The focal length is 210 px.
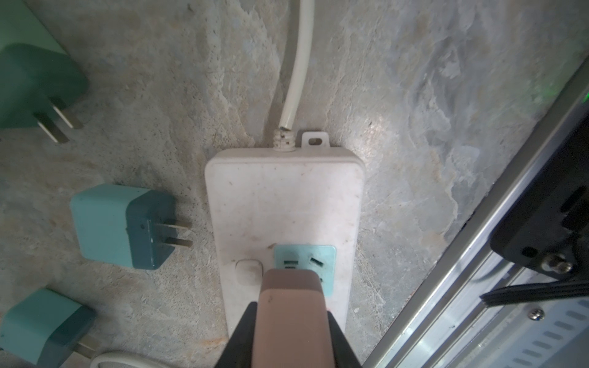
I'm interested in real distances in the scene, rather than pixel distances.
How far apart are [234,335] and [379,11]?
14.6cm

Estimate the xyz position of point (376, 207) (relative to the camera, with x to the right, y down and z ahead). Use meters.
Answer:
(0.061, 0.007, 0.136)

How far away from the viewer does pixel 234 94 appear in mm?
113

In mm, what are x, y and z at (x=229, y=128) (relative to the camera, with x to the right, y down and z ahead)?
(-32, -36, 119)

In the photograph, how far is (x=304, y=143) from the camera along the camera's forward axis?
11.5 centimetres

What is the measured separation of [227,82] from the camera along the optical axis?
11.1 centimetres

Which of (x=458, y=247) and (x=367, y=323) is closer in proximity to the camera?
(x=458, y=247)

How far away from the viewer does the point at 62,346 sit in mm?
150

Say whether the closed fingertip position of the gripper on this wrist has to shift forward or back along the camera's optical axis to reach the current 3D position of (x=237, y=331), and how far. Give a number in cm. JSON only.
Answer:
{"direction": "back", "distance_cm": 2.2}

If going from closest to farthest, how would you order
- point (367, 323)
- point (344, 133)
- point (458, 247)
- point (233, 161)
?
1. point (233, 161)
2. point (344, 133)
3. point (458, 247)
4. point (367, 323)

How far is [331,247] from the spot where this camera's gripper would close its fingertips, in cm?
3.9

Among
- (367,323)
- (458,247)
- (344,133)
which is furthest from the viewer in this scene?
(367,323)

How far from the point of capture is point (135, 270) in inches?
6.17

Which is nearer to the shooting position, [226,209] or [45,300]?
[226,209]

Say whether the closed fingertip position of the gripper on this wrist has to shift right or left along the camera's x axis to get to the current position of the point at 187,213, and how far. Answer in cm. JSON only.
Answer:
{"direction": "left", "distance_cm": 6.4}

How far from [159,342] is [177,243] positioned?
11.7 cm

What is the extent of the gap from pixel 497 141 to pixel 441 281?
0.316 ft

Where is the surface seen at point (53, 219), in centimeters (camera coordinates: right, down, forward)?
(-16.0, 1.5, 14.2)

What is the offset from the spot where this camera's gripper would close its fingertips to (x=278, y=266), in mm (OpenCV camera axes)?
(-3, -14, 21)

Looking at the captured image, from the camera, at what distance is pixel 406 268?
153mm

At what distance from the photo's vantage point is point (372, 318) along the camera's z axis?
0.171m

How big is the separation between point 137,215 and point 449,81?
18.1 cm

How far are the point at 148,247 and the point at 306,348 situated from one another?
0.102 metres

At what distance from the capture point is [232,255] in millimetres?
113

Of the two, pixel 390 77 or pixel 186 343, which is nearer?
pixel 390 77

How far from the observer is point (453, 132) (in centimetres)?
11.9
